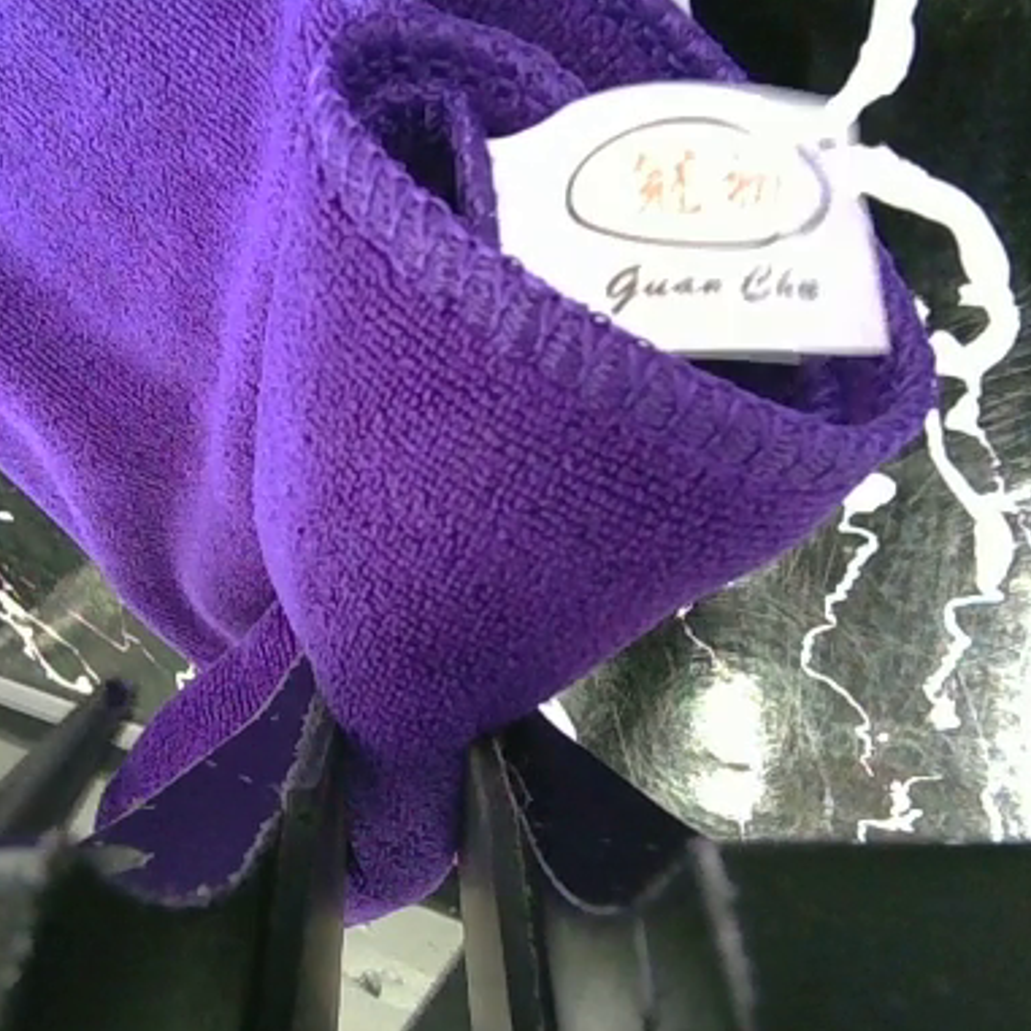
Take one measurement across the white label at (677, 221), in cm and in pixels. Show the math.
Actual size ≈ 3.2 cm
Endpoints: (499, 221), (867, 221)
Apparent size = 867 - 499 = 368 px
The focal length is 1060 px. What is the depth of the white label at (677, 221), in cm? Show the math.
Depth = focal length × actual size / apparent size = 1060 × 3.2 / 368 = 9.2 cm
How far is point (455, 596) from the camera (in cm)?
9.6
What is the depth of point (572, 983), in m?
0.062
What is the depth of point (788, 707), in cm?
15.5
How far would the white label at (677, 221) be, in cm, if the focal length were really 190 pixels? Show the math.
Depth = focal length × actual size / apparent size = 190 × 3.2 / 368 = 1.7 cm
